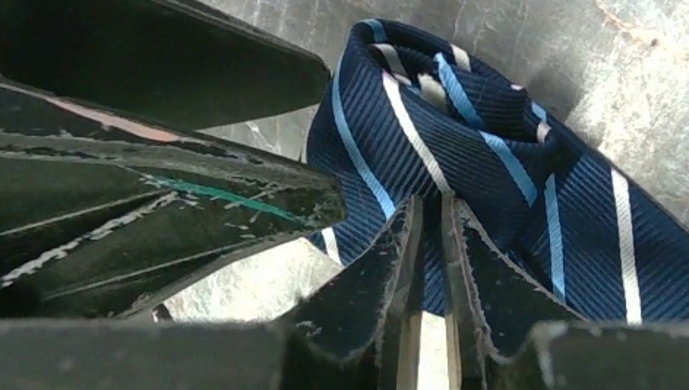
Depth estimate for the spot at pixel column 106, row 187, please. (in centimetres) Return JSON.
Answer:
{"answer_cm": 13}
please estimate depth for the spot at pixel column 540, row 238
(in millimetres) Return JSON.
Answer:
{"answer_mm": 144}
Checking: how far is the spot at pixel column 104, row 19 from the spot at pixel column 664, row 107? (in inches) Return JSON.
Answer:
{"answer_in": 5}
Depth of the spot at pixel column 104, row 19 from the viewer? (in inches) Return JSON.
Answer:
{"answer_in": 6}
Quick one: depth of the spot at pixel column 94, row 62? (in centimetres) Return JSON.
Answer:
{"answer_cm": 16}
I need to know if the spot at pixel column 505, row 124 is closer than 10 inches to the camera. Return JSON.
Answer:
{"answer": true}
